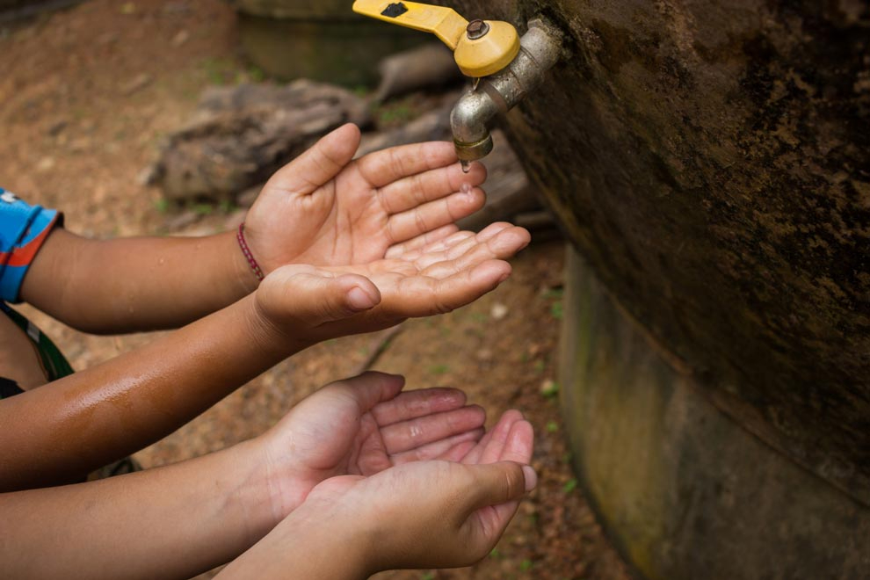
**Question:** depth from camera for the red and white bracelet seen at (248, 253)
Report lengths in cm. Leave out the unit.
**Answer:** 68

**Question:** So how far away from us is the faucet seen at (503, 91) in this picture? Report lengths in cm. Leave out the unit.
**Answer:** 53

